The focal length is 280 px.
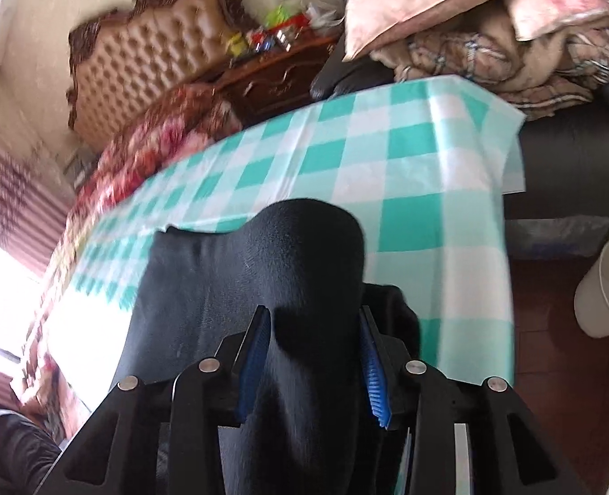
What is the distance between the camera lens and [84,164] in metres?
2.102

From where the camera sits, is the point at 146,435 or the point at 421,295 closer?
the point at 146,435

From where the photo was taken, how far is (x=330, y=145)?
1.120ft

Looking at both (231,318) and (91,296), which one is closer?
(231,318)

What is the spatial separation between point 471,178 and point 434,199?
4.3 cm

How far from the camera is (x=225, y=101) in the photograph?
3.737 ft

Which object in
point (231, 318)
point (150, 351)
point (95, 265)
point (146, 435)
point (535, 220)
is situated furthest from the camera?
point (95, 265)

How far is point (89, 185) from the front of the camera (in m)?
1.424

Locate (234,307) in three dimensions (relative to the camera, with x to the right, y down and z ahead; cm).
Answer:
(-4.7, 4.0, 17.8)

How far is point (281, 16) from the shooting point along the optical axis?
2.932 feet

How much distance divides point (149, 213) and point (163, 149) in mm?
667

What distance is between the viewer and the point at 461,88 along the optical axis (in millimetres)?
296

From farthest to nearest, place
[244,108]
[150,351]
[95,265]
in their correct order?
[244,108], [95,265], [150,351]

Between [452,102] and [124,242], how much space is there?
707 millimetres

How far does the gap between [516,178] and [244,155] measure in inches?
19.39

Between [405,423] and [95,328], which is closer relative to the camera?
[405,423]

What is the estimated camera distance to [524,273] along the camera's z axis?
65.0 centimetres

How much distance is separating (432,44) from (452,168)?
1.100 ft

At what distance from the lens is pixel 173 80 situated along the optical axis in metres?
1.334

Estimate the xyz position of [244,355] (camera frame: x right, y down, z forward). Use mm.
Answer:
(-20, 35, 83)

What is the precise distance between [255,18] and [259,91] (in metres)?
0.525

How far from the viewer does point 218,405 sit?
0.064 m

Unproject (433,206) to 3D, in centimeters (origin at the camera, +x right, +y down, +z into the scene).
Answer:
(11.3, -3.6, 22.2)
